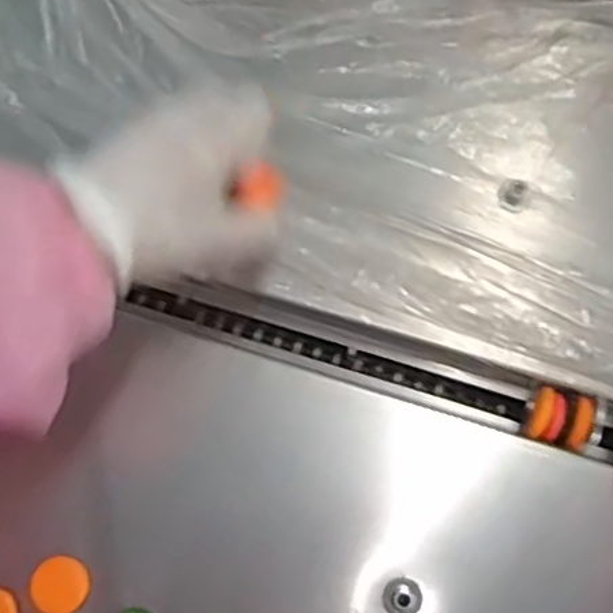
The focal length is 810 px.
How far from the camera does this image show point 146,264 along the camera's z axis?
352 millimetres

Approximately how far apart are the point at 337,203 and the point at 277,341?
92mm

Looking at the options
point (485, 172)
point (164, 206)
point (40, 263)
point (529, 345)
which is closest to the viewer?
point (40, 263)

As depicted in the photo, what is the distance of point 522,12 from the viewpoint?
47.4 centimetres

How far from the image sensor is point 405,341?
1.501 feet

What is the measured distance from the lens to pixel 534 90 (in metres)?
0.474

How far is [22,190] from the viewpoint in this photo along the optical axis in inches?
12.70

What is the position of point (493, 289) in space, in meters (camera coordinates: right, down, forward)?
(0.102, -0.009, 0.434)

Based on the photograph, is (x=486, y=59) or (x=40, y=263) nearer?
(x=40, y=263)

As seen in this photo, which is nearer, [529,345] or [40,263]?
[40,263]

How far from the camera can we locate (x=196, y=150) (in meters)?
0.358

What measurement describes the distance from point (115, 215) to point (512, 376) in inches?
9.29

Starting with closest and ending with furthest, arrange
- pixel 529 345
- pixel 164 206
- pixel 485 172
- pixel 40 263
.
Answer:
1. pixel 40 263
2. pixel 164 206
3. pixel 529 345
4. pixel 485 172

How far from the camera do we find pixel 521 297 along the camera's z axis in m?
0.433

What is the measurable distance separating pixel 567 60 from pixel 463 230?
0.426 ft

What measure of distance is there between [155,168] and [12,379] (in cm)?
10.6

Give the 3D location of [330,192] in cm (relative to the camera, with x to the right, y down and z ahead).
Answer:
(1.4, -6.7, 47.5)

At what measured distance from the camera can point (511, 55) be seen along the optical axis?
1.577 feet

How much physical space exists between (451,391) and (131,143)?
240 millimetres

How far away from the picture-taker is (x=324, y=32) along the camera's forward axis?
0.471 meters

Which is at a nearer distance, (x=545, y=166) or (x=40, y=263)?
(x=40, y=263)

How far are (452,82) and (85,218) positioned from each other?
25.1 centimetres

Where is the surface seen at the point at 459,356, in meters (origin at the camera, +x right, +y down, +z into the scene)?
(0.087, 0.028, 0.453)
